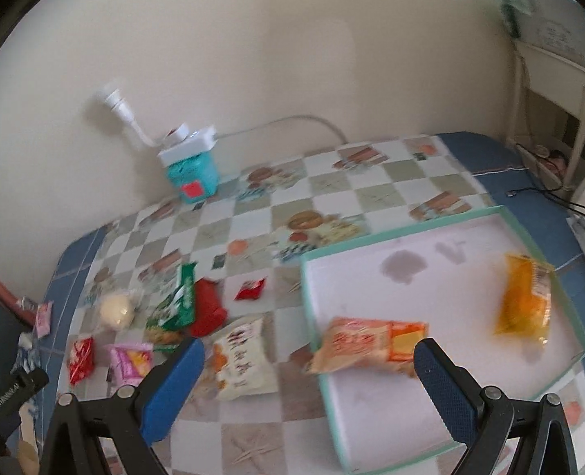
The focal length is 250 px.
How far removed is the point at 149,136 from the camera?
43.1 cm

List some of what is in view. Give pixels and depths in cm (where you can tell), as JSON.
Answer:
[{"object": "orange-and-cream snack bag", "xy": [367, 344], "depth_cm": 18.6}, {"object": "yellow-orange packet", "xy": [525, 299]}, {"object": "white printed snack bag", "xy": [241, 361], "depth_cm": 22.0}]

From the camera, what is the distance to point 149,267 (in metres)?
0.383

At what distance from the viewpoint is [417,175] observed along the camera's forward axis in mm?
379

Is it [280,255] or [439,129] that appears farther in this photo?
[439,129]

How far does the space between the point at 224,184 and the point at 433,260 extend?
0.408 meters

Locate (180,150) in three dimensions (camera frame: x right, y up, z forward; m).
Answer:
(-0.204, 0.163, 0.410)

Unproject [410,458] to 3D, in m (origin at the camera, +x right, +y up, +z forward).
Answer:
(0.099, -0.185, 0.133)

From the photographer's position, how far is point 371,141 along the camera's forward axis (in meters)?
0.475

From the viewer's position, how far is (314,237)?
13.19 inches

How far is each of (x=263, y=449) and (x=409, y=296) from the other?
0.708ft

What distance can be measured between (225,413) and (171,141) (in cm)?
43.4

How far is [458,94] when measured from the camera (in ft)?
1.324

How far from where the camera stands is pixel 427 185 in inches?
14.09

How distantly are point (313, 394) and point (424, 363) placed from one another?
0.155 meters

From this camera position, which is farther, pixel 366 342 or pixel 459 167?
pixel 459 167

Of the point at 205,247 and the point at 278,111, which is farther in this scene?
the point at 278,111

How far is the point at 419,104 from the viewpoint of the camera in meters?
0.434
